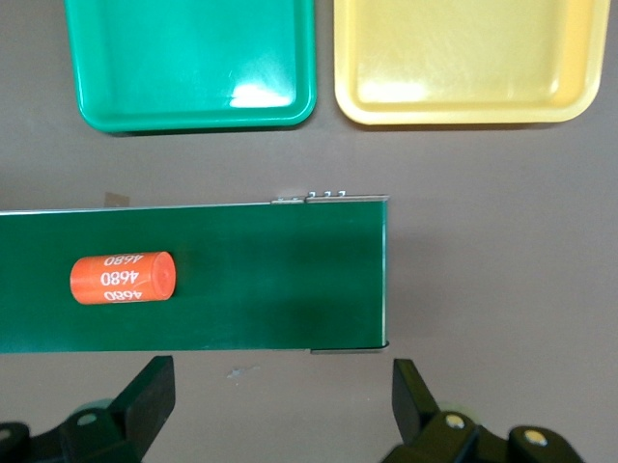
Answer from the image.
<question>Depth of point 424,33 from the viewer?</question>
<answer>0.393 metres</answer>
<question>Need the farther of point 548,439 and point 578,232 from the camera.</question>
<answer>point 578,232</answer>
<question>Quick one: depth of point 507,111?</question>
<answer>0.383 metres</answer>
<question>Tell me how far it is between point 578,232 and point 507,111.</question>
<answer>0.167 metres</answer>
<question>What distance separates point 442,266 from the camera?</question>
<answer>0.434 metres</answer>
